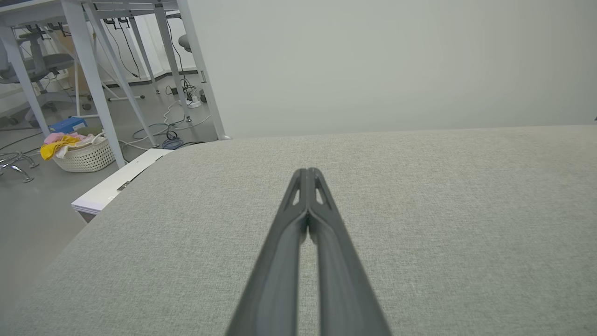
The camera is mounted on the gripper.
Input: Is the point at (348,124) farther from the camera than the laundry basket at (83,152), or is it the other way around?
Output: laundry basket at (83,152)
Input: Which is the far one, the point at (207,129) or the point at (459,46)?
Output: point at (207,129)
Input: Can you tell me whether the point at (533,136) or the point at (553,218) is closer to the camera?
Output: point at (553,218)
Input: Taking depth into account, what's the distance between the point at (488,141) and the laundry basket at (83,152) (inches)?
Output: 60.9
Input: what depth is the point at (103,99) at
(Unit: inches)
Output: 35.4
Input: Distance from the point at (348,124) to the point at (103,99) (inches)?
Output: 38.6
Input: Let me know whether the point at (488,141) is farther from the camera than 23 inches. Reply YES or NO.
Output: NO.
